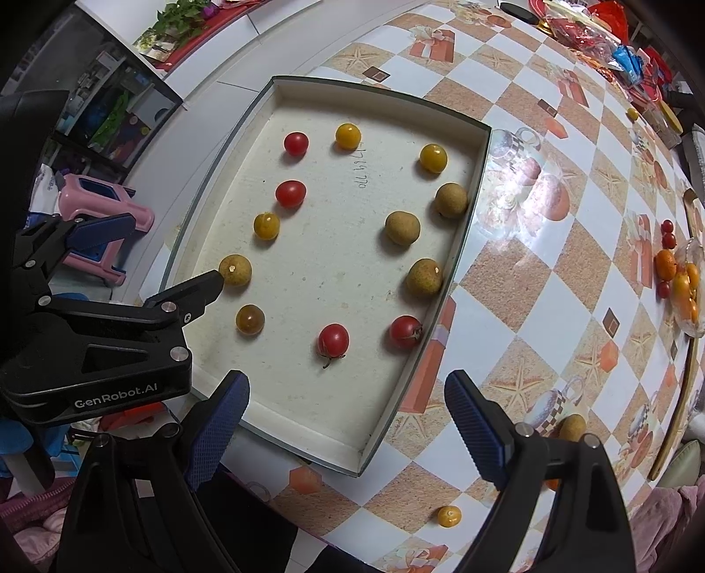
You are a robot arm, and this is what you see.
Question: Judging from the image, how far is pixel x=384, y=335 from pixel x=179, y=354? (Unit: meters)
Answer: 0.147

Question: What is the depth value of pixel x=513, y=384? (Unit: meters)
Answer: 0.182

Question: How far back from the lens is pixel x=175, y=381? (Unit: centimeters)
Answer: 8.0

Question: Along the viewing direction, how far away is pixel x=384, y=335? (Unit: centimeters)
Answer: 19.9

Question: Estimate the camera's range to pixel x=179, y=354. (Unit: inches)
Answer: 3.2

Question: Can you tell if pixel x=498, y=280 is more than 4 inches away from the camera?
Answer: Yes

